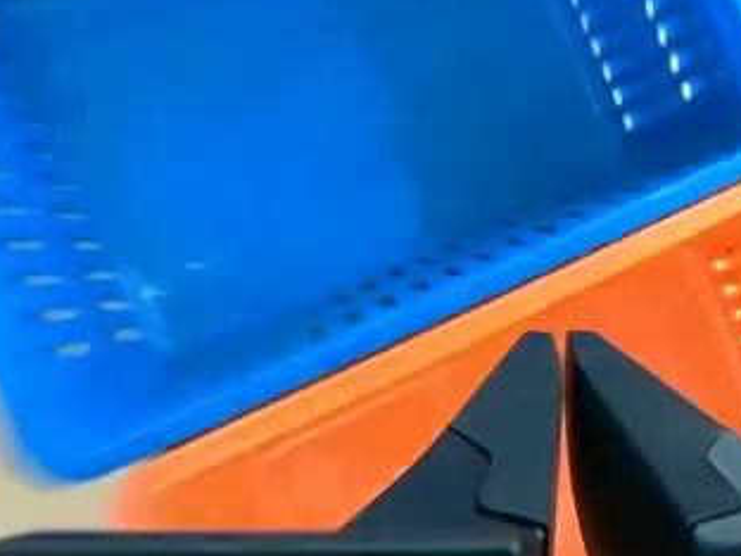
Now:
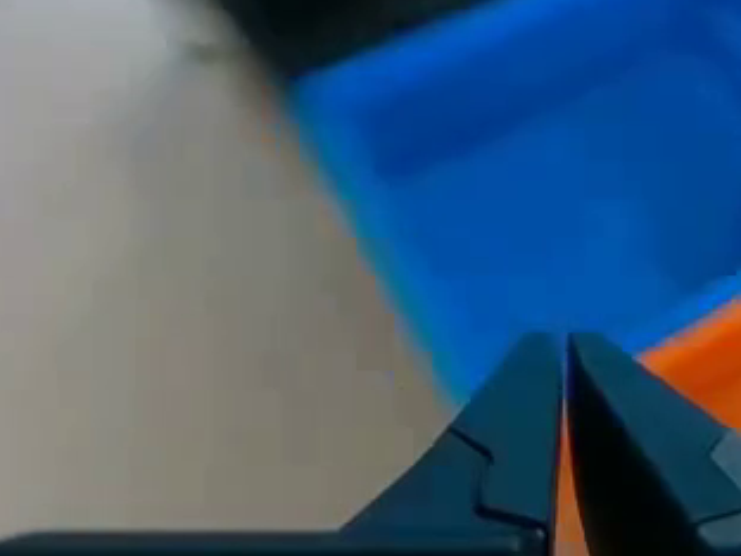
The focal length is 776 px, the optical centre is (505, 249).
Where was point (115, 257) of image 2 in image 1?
out of view
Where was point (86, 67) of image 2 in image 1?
out of view
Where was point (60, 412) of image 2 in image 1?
out of view
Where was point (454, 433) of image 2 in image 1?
on the gripper
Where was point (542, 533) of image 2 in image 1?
on the gripper
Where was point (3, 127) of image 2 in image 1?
out of view
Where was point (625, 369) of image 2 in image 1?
on the gripper
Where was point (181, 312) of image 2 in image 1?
out of view
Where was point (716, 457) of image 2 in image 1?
on the gripper
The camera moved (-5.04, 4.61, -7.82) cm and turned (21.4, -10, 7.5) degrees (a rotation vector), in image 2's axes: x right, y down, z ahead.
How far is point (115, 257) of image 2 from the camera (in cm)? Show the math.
In image 1: out of view, so can't triangulate
Depth by eye ≈ 32.5 cm
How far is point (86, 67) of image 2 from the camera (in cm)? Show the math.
In image 1: out of view, so can't triangulate
Depth by eye ≈ 37.1 cm
